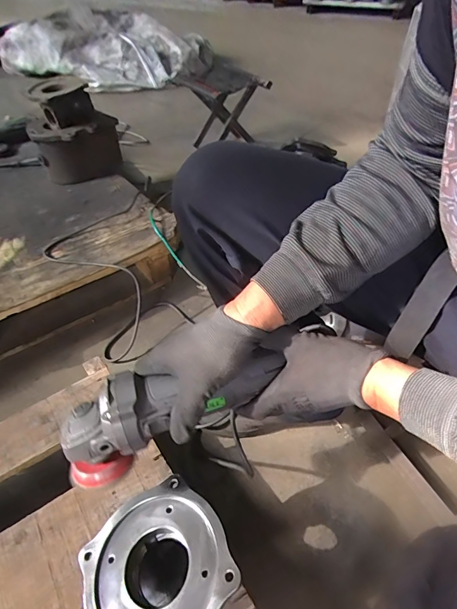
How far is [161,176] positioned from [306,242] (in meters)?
1.074

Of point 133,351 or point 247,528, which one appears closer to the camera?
point 247,528

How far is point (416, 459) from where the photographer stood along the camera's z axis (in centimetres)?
64.3

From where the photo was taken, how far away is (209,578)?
1.262ft

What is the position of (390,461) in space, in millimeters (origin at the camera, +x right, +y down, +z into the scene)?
(280, 270, 650)

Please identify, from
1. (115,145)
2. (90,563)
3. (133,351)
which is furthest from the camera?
(115,145)

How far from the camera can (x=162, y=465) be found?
0.556m

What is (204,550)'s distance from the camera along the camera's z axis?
40.3 centimetres

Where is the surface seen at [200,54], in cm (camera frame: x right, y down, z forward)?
(-13.1, -119.1, 179.6)

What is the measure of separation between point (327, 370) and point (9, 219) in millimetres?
958

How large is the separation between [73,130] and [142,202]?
0.266 m

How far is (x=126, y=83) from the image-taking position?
1.711 meters

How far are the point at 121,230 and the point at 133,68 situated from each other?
113.5 centimetres

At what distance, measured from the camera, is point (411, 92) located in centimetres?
30.1

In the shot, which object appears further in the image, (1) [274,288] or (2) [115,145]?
(2) [115,145]

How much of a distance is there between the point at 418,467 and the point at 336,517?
0.543 feet

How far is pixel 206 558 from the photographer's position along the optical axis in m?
0.397

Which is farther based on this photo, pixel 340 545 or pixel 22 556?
pixel 340 545

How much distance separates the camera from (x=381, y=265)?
383mm

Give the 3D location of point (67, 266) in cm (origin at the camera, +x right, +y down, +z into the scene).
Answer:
(-35.6, -8.3, 83.5)

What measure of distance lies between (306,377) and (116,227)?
71.3 cm

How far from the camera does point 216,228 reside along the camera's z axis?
425 millimetres

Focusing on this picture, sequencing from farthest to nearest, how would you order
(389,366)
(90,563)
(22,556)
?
(22,556) > (90,563) > (389,366)
